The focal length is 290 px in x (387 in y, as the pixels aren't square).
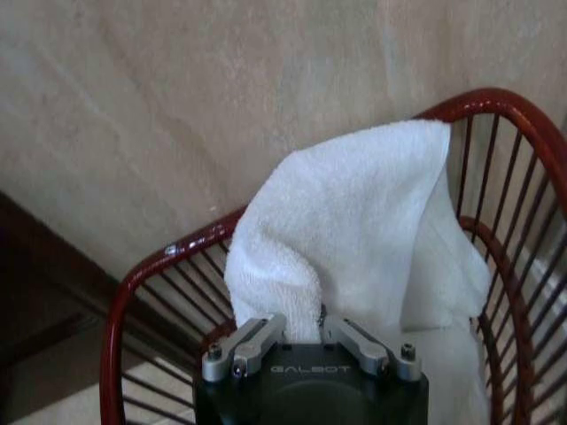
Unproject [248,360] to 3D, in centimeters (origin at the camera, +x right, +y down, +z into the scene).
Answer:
(-1.7, 4.8, 12.8)

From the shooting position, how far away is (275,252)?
0.188 metres

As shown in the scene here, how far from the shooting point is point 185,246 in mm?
294

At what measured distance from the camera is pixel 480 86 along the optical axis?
239mm

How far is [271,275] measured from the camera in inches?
7.17

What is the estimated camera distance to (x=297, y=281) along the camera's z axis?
17.9 cm

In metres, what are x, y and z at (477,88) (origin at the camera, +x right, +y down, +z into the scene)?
(0.161, -0.081, 0.239)

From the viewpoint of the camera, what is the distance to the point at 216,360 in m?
0.126

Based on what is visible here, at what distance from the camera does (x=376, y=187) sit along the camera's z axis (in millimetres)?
227

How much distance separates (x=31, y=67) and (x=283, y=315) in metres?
0.202

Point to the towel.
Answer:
(354,239)

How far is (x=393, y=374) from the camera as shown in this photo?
0.427 feet

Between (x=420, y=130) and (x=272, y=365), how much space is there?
0.598 feet

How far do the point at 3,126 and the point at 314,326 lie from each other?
9.57 inches

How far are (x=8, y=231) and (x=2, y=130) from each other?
71 mm
